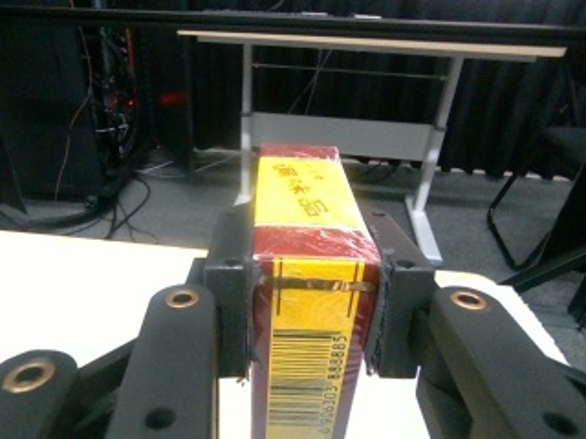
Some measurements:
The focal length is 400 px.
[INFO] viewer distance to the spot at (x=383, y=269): 7.4 cm
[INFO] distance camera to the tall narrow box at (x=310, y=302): 7.1 cm
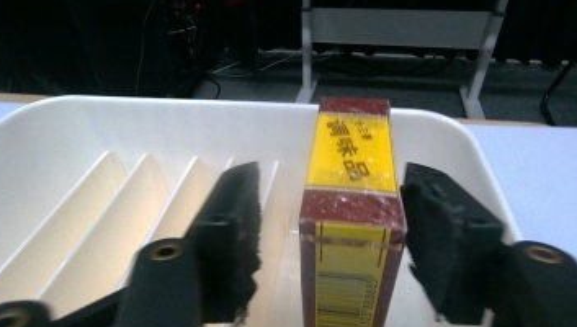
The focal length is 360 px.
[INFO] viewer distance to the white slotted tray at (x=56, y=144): 20.4 cm
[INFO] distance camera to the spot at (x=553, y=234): 22.7 cm
